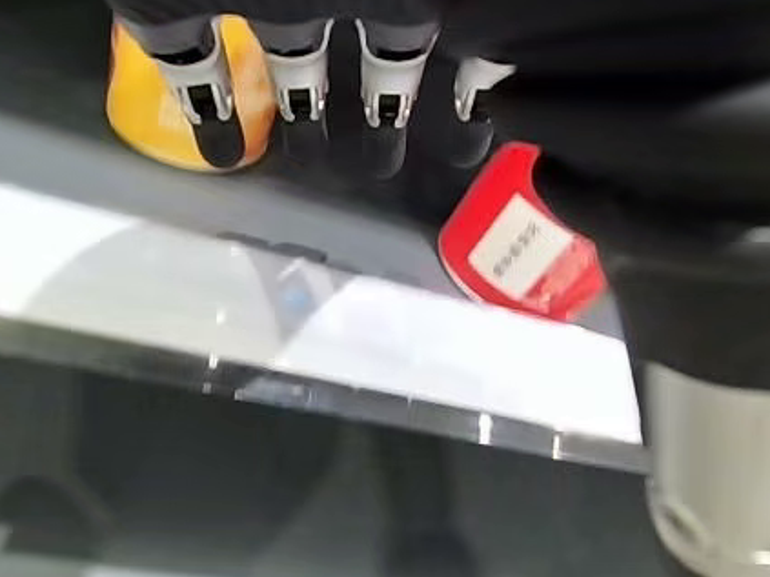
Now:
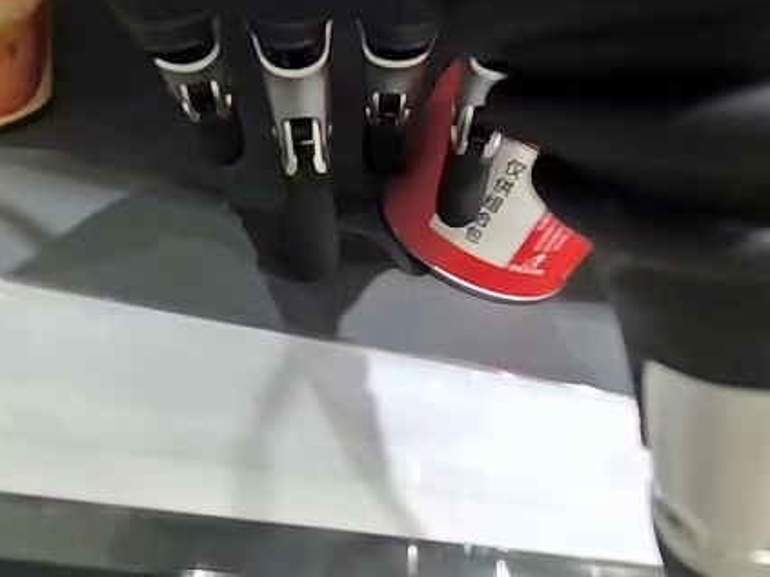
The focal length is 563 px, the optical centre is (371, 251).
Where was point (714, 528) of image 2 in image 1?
on the gripper
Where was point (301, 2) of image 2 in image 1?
on the gripper
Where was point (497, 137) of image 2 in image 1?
hidden
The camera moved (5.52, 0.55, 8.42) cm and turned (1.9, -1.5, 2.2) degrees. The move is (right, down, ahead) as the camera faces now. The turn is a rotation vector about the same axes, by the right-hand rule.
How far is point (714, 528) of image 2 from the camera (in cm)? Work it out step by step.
In image 1: it moves with the camera, so can't triangulate
Estimated depth ≈ 6.8 cm
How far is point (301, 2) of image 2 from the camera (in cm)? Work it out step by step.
In image 1: it moves with the camera, so can't triangulate
Estimated depth ≈ 7.8 cm
